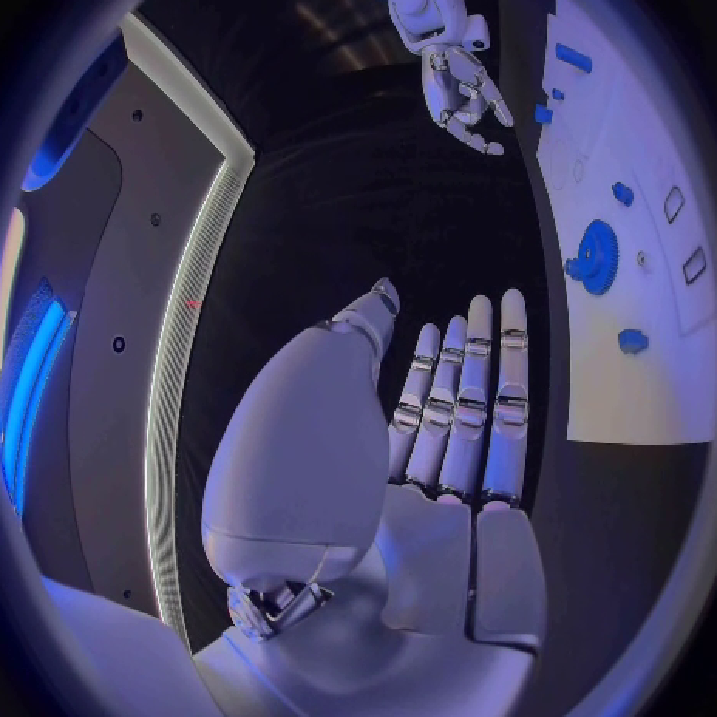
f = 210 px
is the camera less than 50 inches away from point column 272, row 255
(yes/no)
Yes.
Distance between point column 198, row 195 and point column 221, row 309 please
roughly 31.1 inches
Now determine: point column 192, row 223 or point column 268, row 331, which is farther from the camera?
Point column 192, row 223 is farther.
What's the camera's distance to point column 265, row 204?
The camera is 43.1 inches from point column 265, row 204.
